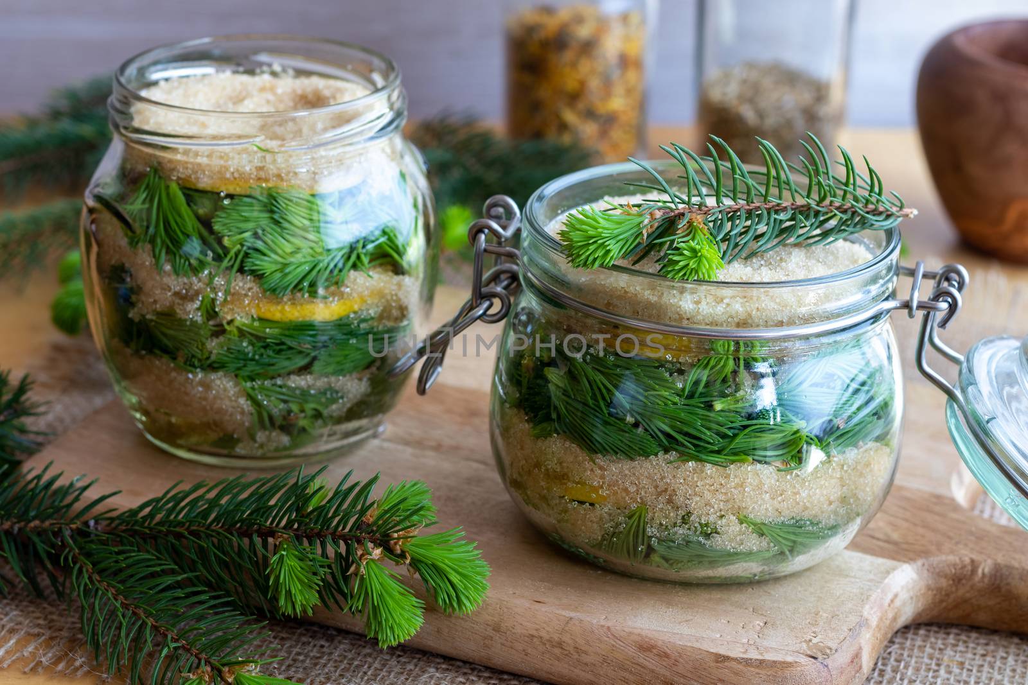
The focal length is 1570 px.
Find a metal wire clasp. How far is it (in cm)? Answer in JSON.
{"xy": [482, 287], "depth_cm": 46.8}
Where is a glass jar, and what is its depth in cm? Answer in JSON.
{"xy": [257, 246], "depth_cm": 46.0}
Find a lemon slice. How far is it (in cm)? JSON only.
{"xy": [308, 309], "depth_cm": 46.7}
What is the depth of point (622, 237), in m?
0.407
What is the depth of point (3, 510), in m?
0.463
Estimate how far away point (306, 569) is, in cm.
42.7
